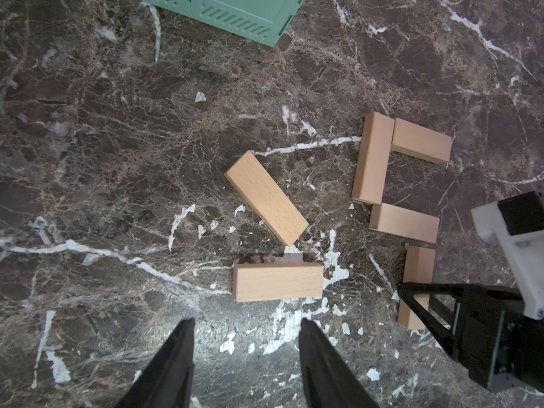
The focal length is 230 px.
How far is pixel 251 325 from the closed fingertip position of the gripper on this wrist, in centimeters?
14.1

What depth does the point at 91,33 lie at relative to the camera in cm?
16.5

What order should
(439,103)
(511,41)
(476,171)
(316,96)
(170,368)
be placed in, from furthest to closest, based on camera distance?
(511,41)
(476,171)
(439,103)
(316,96)
(170,368)

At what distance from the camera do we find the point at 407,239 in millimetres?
298

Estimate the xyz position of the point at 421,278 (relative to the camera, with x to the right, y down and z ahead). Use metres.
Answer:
(0.171, 0.081, 0.286)

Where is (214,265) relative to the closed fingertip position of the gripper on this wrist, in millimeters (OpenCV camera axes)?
(-44, 2, 112)

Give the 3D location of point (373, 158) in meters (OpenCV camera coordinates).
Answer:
(0.106, -0.046, 0.256)

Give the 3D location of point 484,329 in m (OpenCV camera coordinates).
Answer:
(0.164, 0.092, 0.198)

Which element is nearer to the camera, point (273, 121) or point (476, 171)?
point (273, 121)

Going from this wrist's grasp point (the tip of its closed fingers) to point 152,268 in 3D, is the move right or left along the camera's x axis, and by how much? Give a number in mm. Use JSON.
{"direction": "left", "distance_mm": 92}

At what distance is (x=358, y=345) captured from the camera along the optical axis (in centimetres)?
27.3

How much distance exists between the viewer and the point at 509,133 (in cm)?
37.1

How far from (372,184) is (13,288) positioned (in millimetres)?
323

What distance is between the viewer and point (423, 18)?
0.989 feet

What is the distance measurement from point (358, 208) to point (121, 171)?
24.0 cm

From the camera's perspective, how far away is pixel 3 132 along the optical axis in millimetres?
144

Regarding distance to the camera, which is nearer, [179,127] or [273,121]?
[179,127]

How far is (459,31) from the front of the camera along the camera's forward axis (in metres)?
0.326

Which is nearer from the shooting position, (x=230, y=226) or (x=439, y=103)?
(x=230, y=226)

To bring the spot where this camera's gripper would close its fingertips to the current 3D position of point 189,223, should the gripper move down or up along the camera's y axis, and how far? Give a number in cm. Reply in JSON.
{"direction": "up", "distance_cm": 3.4}

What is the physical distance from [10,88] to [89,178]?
3.05 inches

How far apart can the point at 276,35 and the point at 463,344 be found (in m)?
0.297

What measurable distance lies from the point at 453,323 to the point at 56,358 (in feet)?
1.131

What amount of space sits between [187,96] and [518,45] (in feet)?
1.587

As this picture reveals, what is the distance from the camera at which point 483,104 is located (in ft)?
1.141

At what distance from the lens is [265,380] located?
8.99 inches

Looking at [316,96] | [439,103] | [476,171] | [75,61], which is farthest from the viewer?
[476,171]
